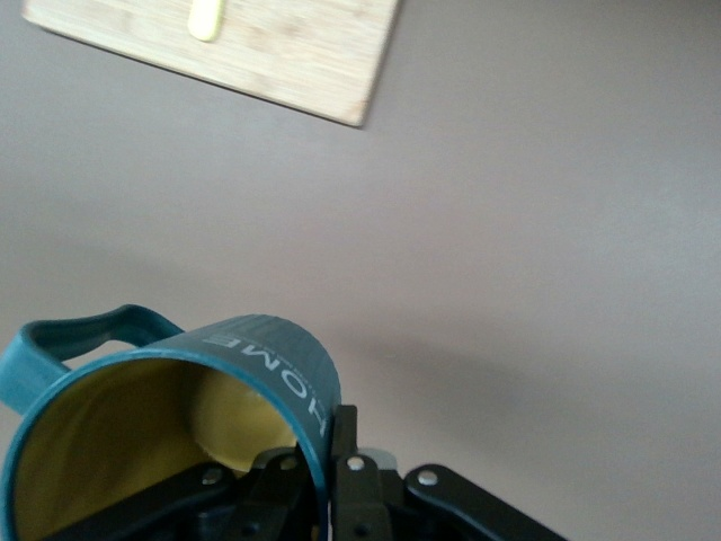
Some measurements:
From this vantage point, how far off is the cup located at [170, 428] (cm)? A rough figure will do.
19

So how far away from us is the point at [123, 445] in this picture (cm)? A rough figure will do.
16

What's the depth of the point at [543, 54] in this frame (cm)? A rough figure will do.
39

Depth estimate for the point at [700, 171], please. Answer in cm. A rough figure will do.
39

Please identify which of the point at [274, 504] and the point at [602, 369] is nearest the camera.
point at [274, 504]

